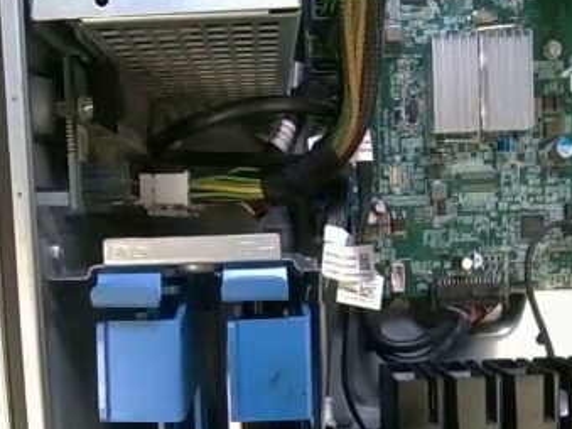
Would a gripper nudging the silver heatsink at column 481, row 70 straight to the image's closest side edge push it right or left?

right

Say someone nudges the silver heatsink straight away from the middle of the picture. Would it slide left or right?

right

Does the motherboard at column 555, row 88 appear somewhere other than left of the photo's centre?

yes

